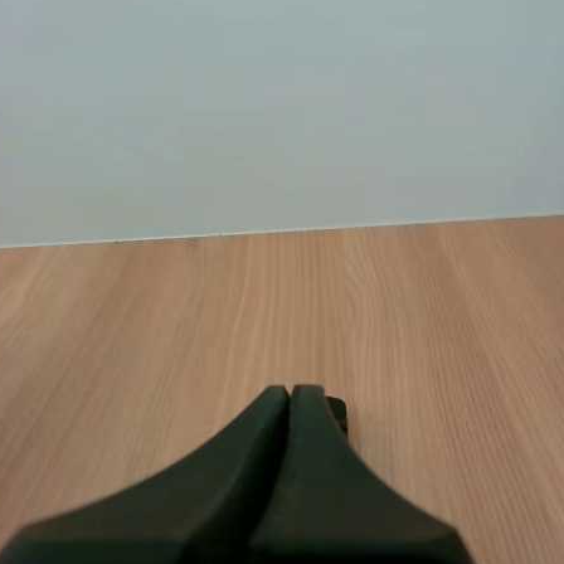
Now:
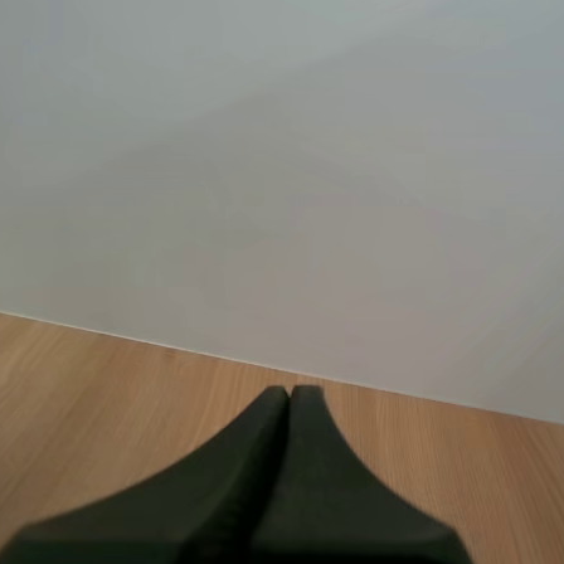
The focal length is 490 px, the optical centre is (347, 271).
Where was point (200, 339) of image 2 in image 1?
[222, 217]
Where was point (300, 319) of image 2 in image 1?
[324, 158]
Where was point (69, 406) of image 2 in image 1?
[94, 311]
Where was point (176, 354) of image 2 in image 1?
[201, 241]
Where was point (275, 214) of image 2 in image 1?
[254, 24]
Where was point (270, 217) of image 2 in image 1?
[249, 29]
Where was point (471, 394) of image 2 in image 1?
[549, 200]
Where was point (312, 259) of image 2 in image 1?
[316, 73]
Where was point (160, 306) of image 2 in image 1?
[165, 189]
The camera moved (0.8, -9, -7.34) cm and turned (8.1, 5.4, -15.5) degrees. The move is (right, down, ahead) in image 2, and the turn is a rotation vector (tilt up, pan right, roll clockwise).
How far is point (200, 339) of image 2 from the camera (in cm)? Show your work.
Same point in image 1: (222, 217)
Lens distortion: small
With the camera's turn undone = (222, 217) rotated by (-8.1, -5.4, 15.5) degrees = (184, 247)
Disparity in y = 247 - 339 = -92 px
Pixels from centre = 247 - 271 = -24 px
Depth = (focal length × move down - pixels from centre × move ahead) / disparity = (490 × (-9) - (-24) × (-7.34)) / (-92) = (-4410 - 176.16) / (-92) = -4586.16 / (-92) = 49.8 cm
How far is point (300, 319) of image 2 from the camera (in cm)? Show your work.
Same point in image 1: (324, 158)
Lens distortion: small
With the camera's turn undone = (324, 158) rotated by (-8.1, -5.4, 15.5) degrees = (300, 220)
Disparity in y = 220 - 319 = -99 px
Pixels from centre = 220 - 271 = -51 px
Depth = (focal length × move down - pixels from centre × move ahead) / disparity = (490 × (-9) - (-51) × (-7.34)) / (-99) = (-4410 - 374.34) / (-99) = -4784.34 / (-99) = 48.3 cm
